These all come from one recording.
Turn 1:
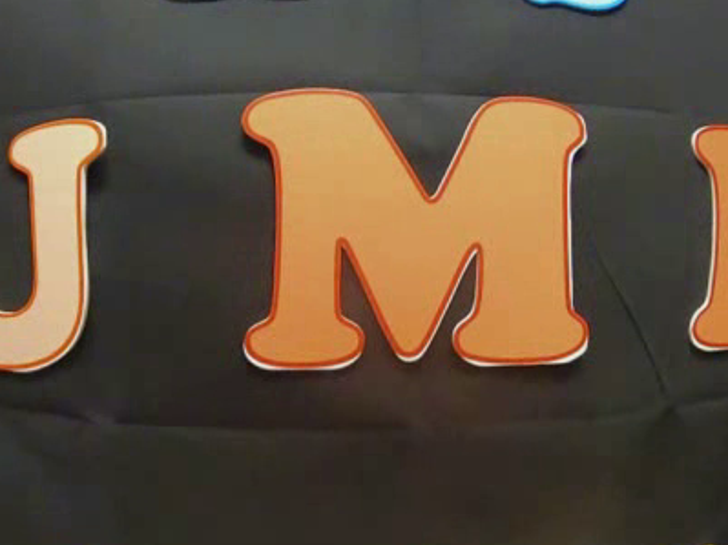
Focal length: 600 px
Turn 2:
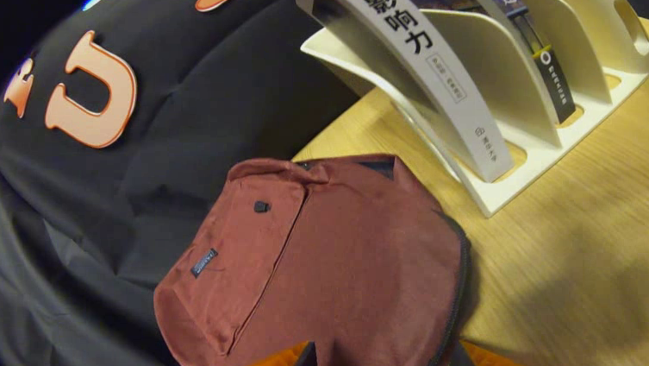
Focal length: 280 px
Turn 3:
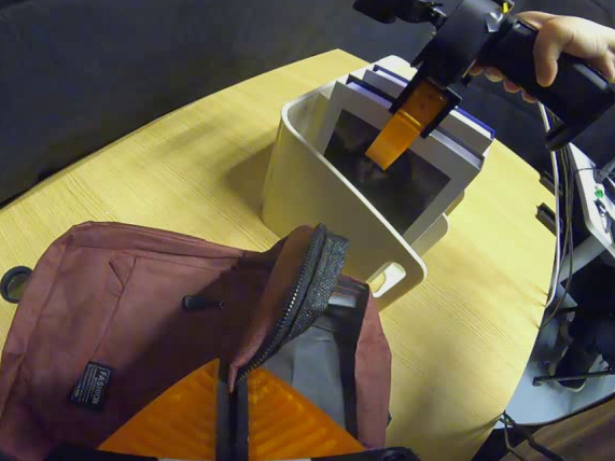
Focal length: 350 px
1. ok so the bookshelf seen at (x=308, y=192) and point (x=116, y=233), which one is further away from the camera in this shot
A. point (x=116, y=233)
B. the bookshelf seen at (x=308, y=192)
B
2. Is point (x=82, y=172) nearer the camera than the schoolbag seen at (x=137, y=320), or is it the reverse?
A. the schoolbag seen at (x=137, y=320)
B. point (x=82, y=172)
A
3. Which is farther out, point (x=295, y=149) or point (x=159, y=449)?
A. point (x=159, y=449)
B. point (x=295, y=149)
B
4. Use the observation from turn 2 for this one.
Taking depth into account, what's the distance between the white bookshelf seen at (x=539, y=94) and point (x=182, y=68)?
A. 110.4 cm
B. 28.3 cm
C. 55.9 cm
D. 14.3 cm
C
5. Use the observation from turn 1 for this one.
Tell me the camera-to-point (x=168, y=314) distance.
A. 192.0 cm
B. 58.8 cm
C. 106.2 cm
B
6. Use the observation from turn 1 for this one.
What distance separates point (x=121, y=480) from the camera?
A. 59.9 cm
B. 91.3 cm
A
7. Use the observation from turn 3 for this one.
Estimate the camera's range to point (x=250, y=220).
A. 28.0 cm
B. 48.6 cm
B
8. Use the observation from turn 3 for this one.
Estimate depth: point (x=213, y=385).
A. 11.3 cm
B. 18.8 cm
A
